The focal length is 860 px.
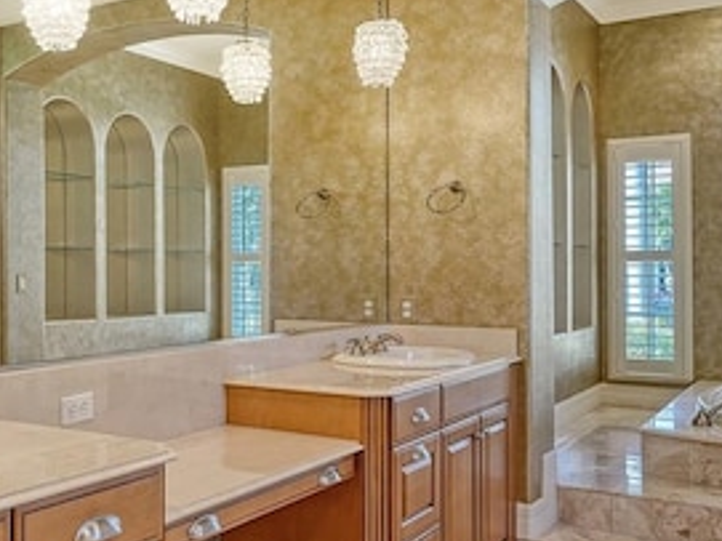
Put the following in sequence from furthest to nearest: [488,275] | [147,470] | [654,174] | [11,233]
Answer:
1. [654,174]
2. [488,275]
3. [11,233]
4. [147,470]

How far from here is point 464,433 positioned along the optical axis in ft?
11.2

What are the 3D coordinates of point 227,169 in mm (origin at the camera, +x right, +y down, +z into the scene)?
(-537, -403, 3395)

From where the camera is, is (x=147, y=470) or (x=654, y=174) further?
(x=654, y=174)

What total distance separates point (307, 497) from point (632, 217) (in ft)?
15.0

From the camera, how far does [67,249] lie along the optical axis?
2453 millimetres

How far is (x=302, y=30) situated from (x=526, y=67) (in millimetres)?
995

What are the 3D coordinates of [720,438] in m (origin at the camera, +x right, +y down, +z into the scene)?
(1.71, 0.82, 4.54)

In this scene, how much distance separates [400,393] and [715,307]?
426 centimetres

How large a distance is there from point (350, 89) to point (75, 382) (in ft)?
7.24

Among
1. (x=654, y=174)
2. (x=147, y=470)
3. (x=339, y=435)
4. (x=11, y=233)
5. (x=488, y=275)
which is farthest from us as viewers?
(x=654, y=174)

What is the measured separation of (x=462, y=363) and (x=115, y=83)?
5.96ft

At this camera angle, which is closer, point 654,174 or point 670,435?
point 670,435

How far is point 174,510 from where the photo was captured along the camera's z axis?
1981 millimetres

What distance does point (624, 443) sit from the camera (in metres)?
5.40

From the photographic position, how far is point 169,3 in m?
2.69

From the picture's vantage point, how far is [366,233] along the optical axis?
4122mm

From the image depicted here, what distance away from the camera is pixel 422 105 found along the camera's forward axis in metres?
4.10

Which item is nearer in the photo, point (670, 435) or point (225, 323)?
point (225, 323)

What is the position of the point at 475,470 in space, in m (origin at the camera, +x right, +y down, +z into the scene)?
(0.44, 0.80, 3.54)

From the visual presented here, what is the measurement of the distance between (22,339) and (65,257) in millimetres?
295

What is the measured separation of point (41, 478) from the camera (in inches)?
60.0

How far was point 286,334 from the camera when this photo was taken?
11.8 ft
